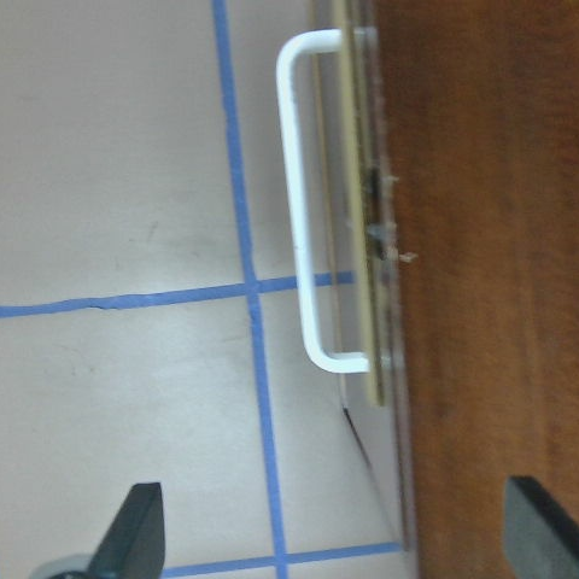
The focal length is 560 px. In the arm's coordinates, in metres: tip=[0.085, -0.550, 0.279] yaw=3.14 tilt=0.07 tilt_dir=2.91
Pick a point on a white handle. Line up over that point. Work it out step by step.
White handle: pixel (320, 41)
Where the gripper would land: (280, 318)
Error right in the image ≈ 0.015 m
Error up in the image ≈ 0.161 m
Image right, in the arm's axes = (cos(yaw), sin(yaw)) = (cos(3.14), sin(3.14)) = (-1.000, 0.002)
Image up, in the arm's axes = (-sin(yaw), cos(yaw)) = (-0.002, -1.000)
Move = error right · image right + error up · image up = 0.015 · (-1.000, 0.002) + 0.161 · (-0.002, -1.000) = (-0.015, -0.161) m
Goal = tip + move = (0.085, -0.550) + (-0.015, -0.161) = (0.070, -0.711) m
Distance to move = √((-0.015)² + (-0.161)²) = 0.162 m
Lined up to begin with (within 0.02 m)? 0.162 ≥ 0.02, so no
